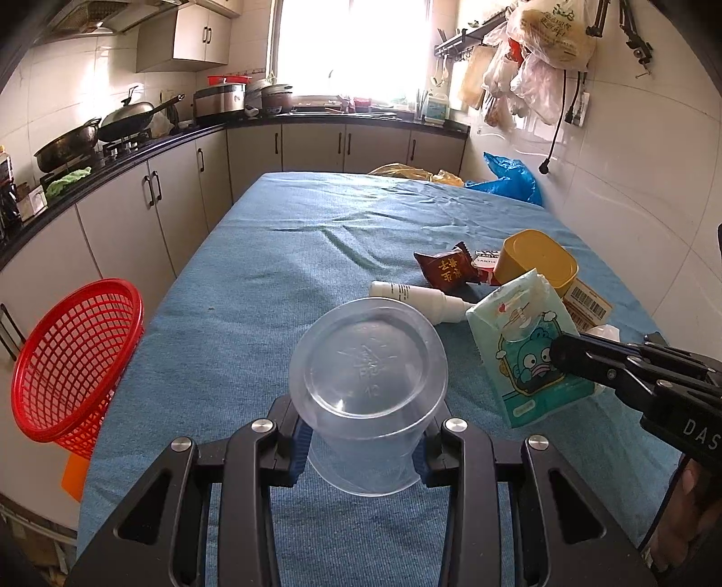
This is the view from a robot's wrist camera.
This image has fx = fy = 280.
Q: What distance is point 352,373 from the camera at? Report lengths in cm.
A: 8.2 centimetres or so.
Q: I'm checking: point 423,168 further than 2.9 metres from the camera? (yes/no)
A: No
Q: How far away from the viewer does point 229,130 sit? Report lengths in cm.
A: 130.0 centimetres or so.
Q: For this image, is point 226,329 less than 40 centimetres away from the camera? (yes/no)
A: Yes
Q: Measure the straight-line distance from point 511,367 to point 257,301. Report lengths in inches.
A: Close to 7.9 inches.
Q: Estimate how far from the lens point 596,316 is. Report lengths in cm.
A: Somewhere near 17.1 centimetres.
